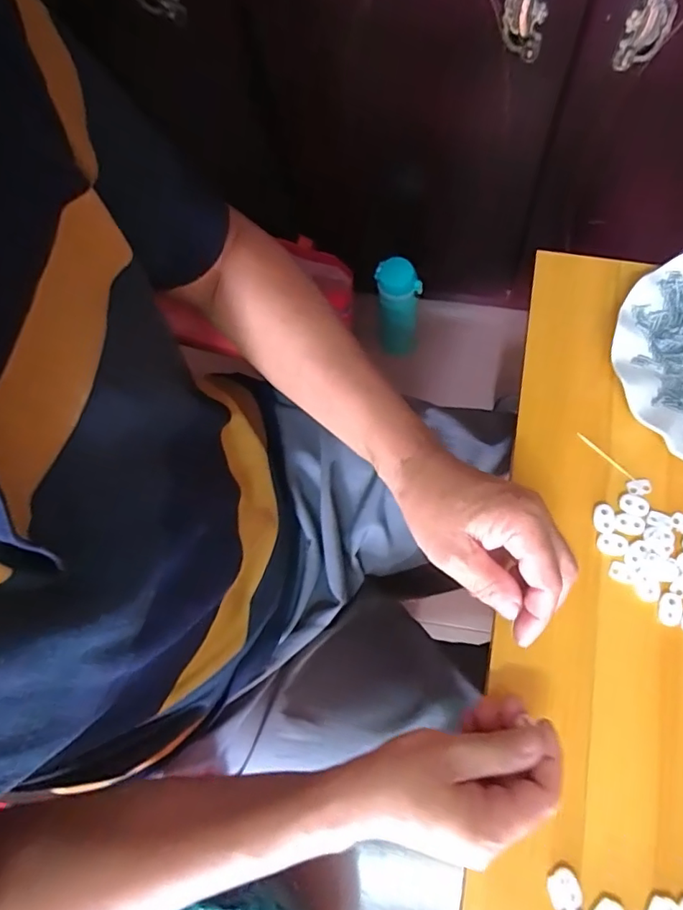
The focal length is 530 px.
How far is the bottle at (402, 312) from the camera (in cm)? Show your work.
Edge pixels: (395, 257), (404, 355)
True span ≈ 16.3 cm
Span in the image = √((404 − 395)² + (355 − 257)²) = 98 px
Depth = focal length × true span ÷ span in the image = 530 × 16.3 ÷ 98 = 88.2 cm
